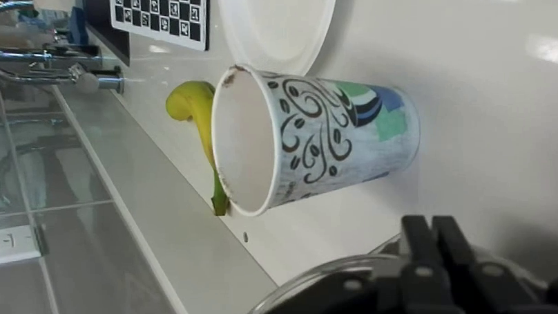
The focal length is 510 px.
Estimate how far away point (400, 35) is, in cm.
33.6
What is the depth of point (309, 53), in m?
0.394
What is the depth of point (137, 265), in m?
0.536
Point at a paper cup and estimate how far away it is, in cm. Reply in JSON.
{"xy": [313, 135], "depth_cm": 27.0}
